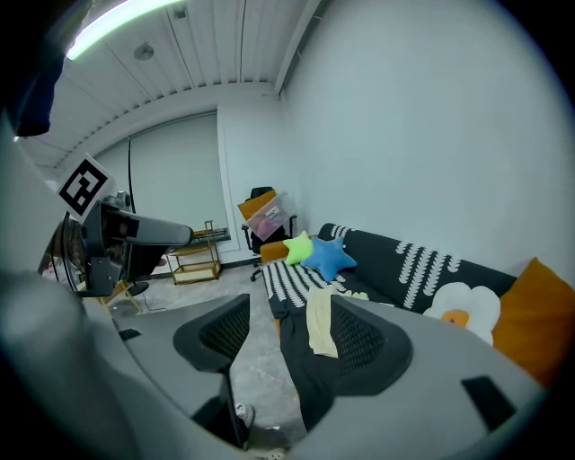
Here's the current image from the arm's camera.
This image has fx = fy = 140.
Is the spot at (202, 124) less than 360 cm out from the lens?
[1] No
[2] Yes
=> 2
Taking depth into account, what's the distance between the spot at (238, 163) and the spot at (308, 199)?
[1] 61 cm
[2] 108 cm
=> 2
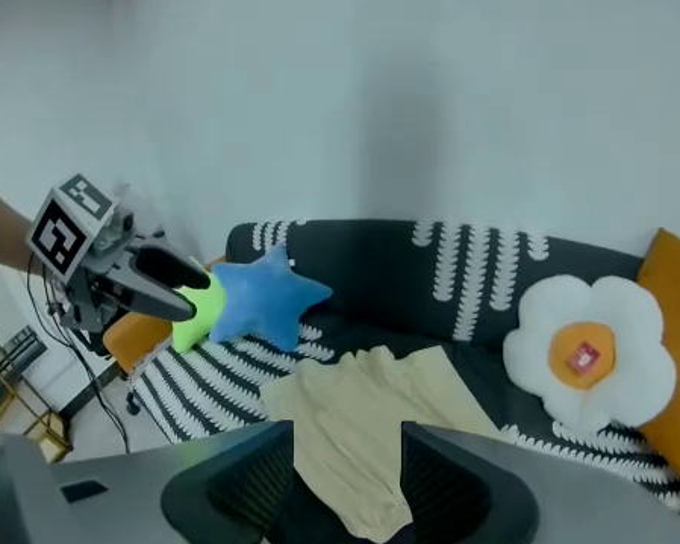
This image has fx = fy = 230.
Is the spot at (547, 393) less than 70 cm out from the lens?
[1] Yes
[2] No
=> 1
Taking depth into account, what's the distance between the spot at (152, 225) and the spot at (547, 393)?
[1] 110 cm
[2] 154 cm
[3] 303 cm
[4] 216 cm
=> 2
